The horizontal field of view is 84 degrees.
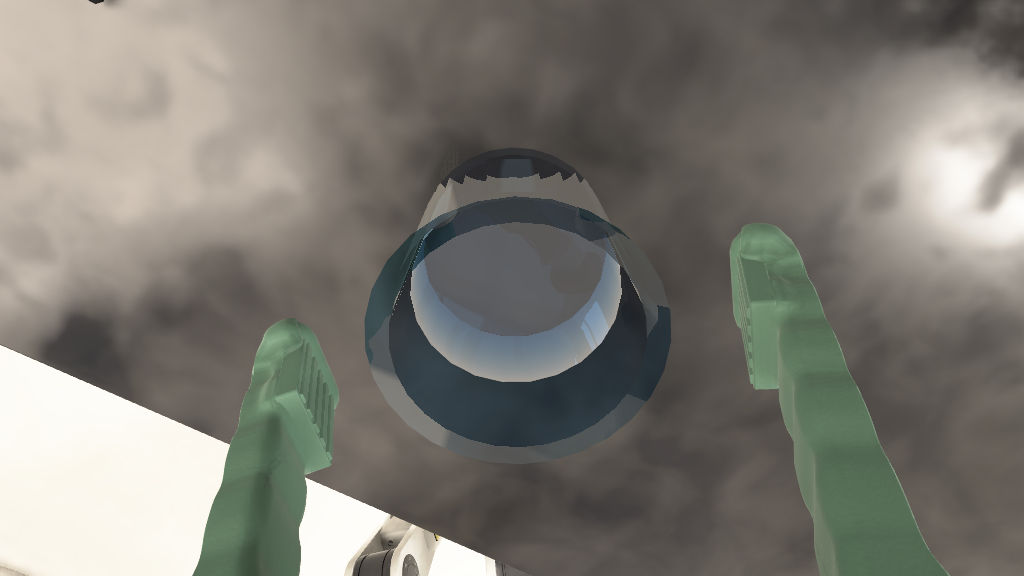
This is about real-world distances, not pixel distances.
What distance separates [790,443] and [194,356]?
0.303 meters

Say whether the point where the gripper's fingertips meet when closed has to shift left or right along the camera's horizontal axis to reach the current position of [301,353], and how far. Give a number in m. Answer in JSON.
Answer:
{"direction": "left", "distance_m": 0.062}

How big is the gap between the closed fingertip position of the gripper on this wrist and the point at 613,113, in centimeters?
10.1

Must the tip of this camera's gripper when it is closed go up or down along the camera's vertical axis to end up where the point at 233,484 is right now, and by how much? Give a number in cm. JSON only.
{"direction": "down", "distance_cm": 3.1}

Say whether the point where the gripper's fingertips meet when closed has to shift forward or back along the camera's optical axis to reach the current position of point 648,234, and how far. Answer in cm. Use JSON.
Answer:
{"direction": "forward", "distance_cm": 7.2}

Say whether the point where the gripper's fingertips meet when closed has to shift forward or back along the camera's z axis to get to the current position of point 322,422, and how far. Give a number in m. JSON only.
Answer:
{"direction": "back", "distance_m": 0.022}

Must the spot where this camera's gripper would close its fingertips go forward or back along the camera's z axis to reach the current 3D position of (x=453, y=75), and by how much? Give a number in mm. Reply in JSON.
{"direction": "forward", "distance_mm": 44}

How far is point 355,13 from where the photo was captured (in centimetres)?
21.1

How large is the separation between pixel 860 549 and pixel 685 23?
7.62 inches

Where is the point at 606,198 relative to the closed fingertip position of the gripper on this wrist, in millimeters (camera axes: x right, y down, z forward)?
(37, -47, 65)

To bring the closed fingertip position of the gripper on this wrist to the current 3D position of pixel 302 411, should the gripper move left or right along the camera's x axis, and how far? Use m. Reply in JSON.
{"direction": "left", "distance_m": 0.056}

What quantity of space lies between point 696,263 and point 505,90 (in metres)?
0.112

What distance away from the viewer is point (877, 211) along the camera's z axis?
24.5 cm

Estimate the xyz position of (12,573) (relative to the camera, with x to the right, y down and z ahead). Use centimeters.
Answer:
(-134.3, 76.7, 153.0)

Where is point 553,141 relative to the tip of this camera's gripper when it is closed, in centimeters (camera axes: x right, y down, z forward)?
(1.4, -6.9, 5.5)

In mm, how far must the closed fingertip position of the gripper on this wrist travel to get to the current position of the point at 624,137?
98

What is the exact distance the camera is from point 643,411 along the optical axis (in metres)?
0.289

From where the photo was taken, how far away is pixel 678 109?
0.743ft

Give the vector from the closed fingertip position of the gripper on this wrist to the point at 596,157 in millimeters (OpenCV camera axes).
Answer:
(31, -63, 58)

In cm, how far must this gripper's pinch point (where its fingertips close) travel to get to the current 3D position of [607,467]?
16.1
